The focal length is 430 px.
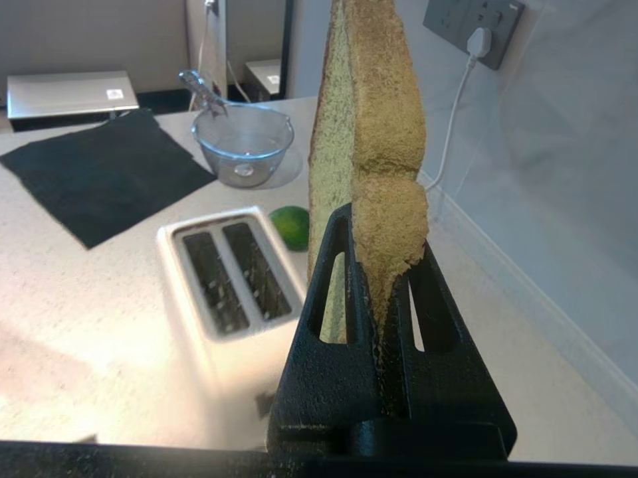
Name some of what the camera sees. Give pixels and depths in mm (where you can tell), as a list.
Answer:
- glass bowl (243,150)
- lime (290,226): 652 mm
- black cloth (102,172): 738 mm
- bread (367,120)

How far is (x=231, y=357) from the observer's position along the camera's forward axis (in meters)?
0.36

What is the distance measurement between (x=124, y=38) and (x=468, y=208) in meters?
1.92

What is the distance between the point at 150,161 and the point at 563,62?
26.48 inches

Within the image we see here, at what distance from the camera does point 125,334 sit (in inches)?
21.38

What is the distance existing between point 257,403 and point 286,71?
1.09m

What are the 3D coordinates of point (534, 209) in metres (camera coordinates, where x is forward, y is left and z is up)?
(0.614, -0.318, 0.043)

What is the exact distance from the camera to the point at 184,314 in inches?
15.41

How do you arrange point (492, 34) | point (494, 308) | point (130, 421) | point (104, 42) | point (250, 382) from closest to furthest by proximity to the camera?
point (250, 382) → point (130, 421) → point (492, 34) → point (494, 308) → point (104, 42)

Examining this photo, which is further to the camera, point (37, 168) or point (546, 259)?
point (37, 168)

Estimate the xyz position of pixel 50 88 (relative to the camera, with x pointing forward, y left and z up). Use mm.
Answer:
(1868, 1177, 659)

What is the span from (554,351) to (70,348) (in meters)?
0.67

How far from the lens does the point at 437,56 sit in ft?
2.31

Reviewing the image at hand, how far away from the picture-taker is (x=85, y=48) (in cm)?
193.2

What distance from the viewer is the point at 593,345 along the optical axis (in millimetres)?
579

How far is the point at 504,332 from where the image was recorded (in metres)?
0.63

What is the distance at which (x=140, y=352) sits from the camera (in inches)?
20.84

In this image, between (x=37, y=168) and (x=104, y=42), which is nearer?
(x=37, y=168)
